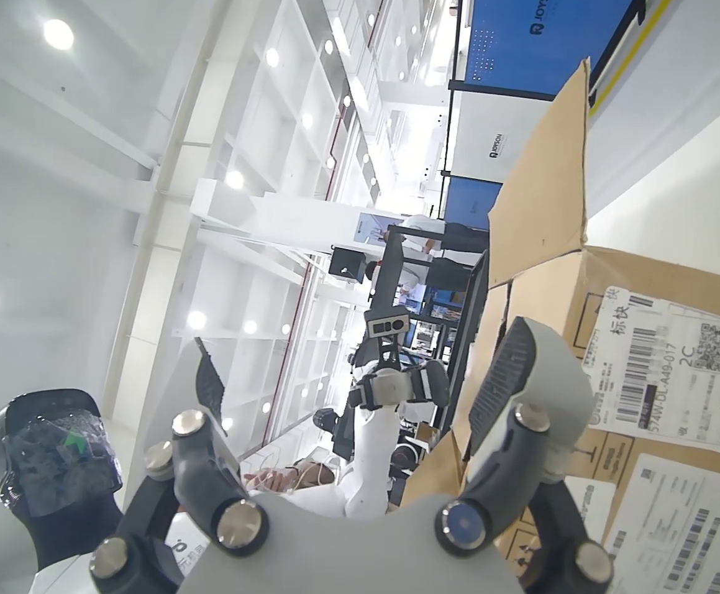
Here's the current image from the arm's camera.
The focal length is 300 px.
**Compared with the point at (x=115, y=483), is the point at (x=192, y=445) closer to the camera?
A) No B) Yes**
B

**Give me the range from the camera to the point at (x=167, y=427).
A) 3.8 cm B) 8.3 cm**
B

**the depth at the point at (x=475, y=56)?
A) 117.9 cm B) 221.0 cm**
B

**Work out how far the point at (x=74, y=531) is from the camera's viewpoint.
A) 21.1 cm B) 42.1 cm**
B

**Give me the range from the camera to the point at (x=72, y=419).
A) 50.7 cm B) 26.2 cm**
A

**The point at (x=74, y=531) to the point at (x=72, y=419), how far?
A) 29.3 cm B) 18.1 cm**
B

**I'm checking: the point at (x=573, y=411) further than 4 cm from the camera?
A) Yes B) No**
A

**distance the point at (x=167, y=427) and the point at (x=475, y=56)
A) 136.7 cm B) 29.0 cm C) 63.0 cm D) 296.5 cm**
D

